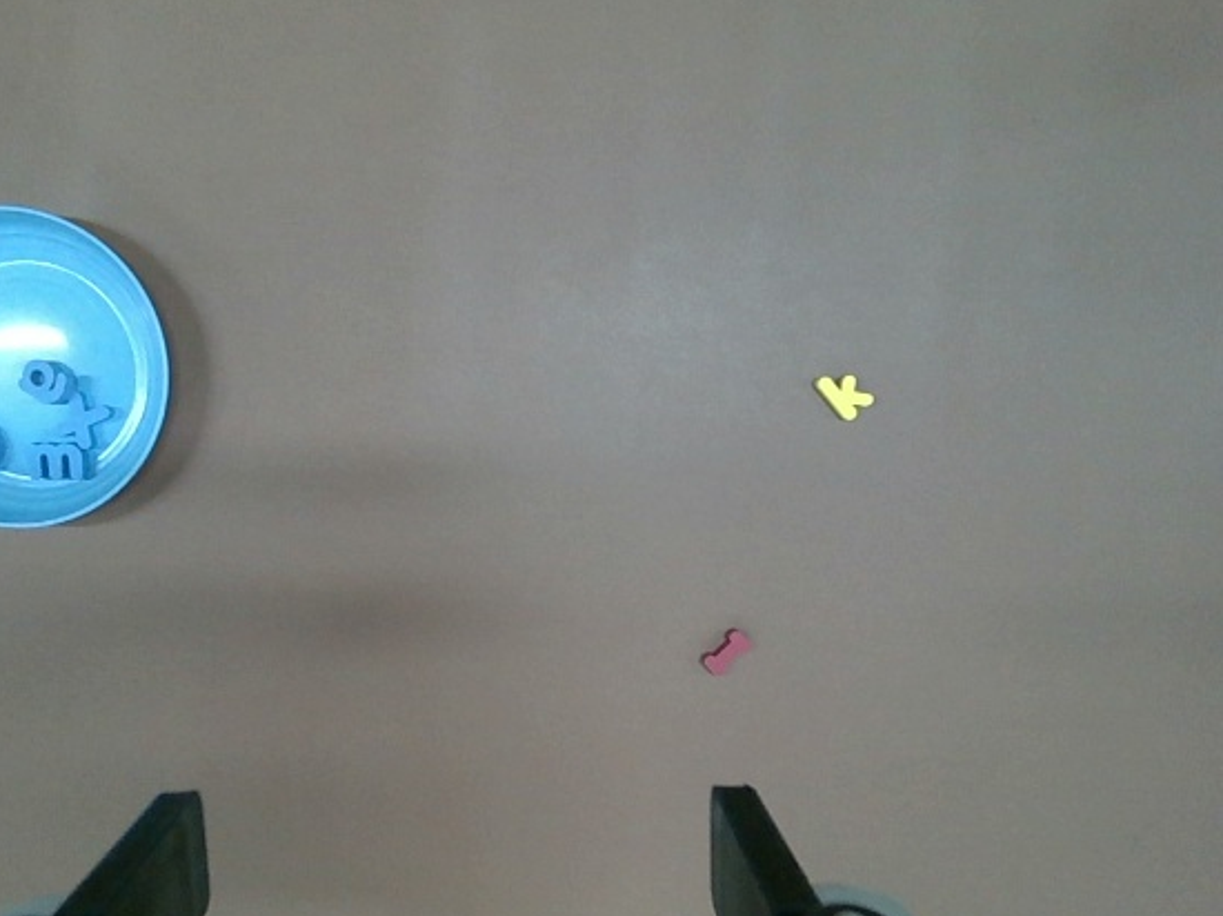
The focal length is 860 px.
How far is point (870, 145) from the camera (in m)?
0.54
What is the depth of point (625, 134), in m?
0.54
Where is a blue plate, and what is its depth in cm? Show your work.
Location: (10, 367)
Endpoints: (10, 207), (10, 525)
Span in pixels = 525 - 207 = 318 px
True span ≈ 19.7 cm
Depth = focal length * true span / span in pixels = 860 * 19.7 / 318 = 53.3 cm
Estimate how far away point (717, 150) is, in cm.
53.7
